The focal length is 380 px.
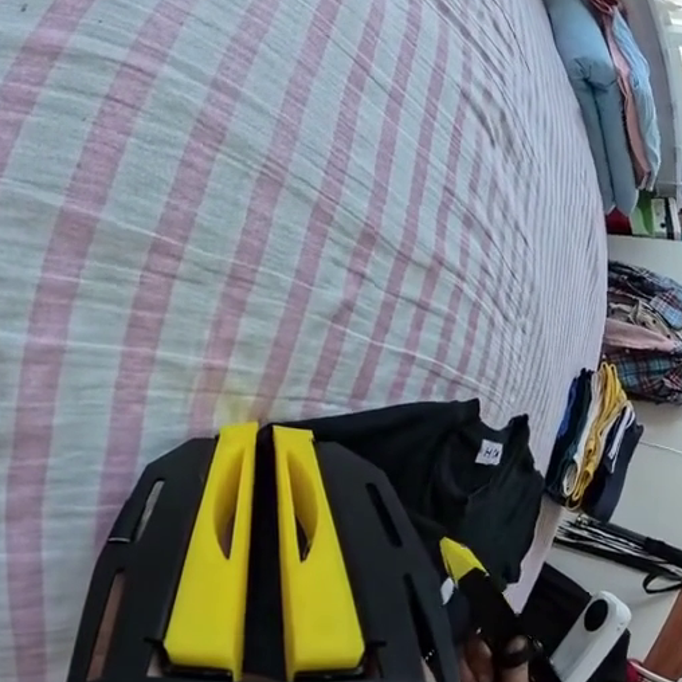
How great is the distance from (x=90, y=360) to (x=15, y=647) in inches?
4.58

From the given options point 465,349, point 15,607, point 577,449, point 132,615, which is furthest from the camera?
point 577,449

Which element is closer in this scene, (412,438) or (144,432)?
(144,432)

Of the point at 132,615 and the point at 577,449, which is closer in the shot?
the point at 132,615

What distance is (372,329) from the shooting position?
0.21 metres

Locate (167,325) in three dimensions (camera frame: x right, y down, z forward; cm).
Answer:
(-6.0, -0.7, 12.4)

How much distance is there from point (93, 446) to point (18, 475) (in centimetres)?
2.8

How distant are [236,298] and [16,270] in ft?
0.26

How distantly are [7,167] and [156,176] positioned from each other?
49mm

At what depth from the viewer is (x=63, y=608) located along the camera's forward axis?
8.8cm

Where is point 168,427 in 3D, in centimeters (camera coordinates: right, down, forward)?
(-6.3, 3.0, 12.6)

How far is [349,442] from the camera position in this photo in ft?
0.65

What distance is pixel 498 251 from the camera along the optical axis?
1.066ft

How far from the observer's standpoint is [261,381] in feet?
0.52

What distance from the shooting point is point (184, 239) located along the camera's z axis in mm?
125

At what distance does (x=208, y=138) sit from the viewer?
12.7 centimetres

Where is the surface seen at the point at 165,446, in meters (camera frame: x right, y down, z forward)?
(-0.064, 0.038, 0.126)

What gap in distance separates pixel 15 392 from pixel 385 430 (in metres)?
0.19

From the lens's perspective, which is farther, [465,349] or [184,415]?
[465,349]

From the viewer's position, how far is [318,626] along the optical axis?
5.6 centimetres

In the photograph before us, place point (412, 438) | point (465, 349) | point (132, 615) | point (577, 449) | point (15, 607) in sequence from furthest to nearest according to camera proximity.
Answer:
point (577, 449) > point (465, 349) > point (412, 438) > point (15, 607) > point (132, 615)

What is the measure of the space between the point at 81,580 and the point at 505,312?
14.45 inches

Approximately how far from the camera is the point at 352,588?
6.5cm
